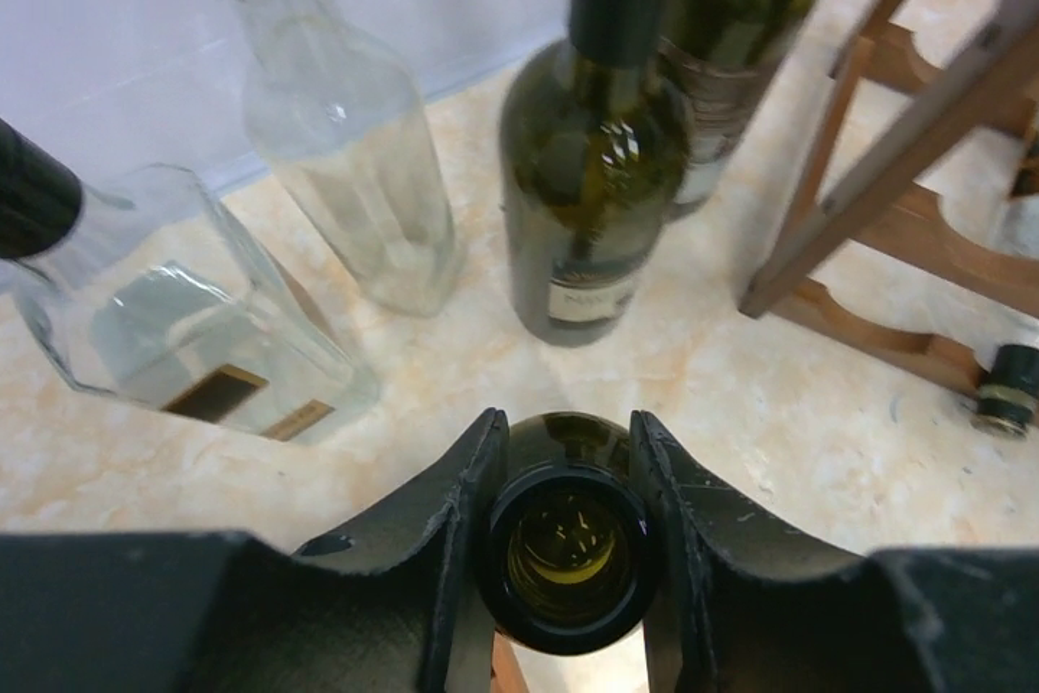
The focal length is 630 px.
<question>Could a parallel gripper set to 1 centimeter close around the labelled wine bottle at (570, 555)?</question>
<answer>no</answer>
<question>How long is the labelled wine bottle at (570, 555), as best you can tell? Give it in centimetres.</question>
<answer>approximately 4.2 centimeters</answer>
<question>Please report the distance between the lens and the green wine bottle at (728, 36). Give it in centimetres.</question>
<answer>approximately 25.7 centimeters</answer>
